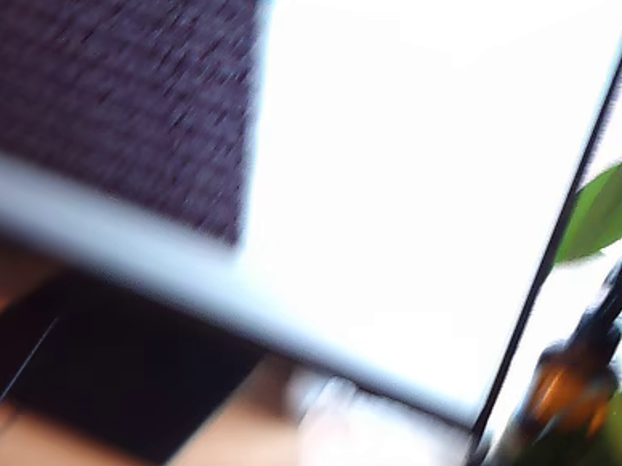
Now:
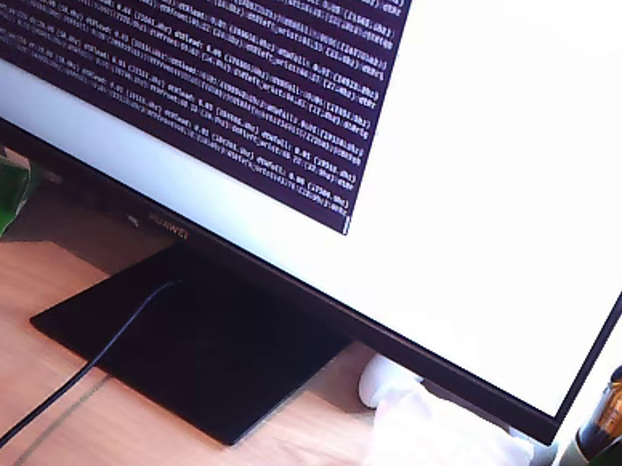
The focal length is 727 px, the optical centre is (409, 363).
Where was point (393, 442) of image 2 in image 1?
[325, 453]
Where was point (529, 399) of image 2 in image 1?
[453, 394]
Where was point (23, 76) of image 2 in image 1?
out of view
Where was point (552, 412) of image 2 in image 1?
[478, 412]
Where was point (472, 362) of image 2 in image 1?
[393, 370]
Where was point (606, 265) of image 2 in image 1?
[515, 264]
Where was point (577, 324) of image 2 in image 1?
[493, 325]
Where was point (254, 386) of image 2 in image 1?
[176, 407]
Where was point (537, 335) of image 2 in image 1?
[455, 338]
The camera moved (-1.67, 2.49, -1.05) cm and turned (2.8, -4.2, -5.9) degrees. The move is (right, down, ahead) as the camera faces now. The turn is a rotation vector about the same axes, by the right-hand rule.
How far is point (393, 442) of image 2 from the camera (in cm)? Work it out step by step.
Match in image 1: (325, 453)
Lens distortion: small
With the camera's turn undone = (325, 453) rotated by (-2.8, 4.2, 5.9) degrees = (368, 482)
Parallax in y = 482 - 442 = 40 px
Pixels from centre = 482 - 363 = 119 px
Depth = (focal length · move down - pixels from centre · move ahead) / parallax = (727 · 2.49 - 119 · (-1.05)) / 40 = (1810.23 - (-124.95)) / 40 = 1935.18 / 40 = 48.4 cm
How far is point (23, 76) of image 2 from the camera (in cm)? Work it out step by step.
Match in image 1: out of view, so can't triangulate
Depth by eye ≈ 48.8 cm
